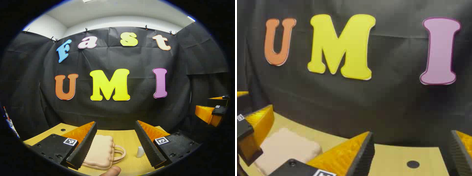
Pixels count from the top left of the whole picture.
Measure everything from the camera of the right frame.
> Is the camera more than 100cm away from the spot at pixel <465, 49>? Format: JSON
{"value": false}
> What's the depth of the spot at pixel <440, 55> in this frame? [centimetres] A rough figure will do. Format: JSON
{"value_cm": 67}
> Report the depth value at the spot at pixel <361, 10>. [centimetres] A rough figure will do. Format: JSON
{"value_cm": 75}
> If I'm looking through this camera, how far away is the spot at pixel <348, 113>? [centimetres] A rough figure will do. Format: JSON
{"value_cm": 88}
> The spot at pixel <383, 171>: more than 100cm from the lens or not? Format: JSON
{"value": false}
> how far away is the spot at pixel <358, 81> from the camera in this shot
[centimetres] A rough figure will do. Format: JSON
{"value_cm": 82}
